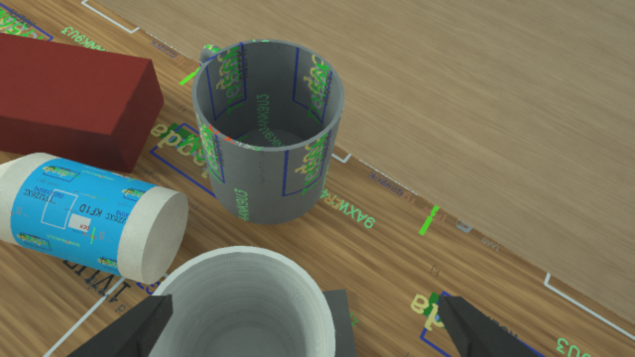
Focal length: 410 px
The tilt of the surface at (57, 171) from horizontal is 22°.
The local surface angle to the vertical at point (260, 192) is 0°.
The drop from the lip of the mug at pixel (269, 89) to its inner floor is 9 centimeters.
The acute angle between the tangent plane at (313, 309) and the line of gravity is 7°.
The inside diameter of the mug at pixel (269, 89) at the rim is 9 centimeters.
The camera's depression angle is 57°.
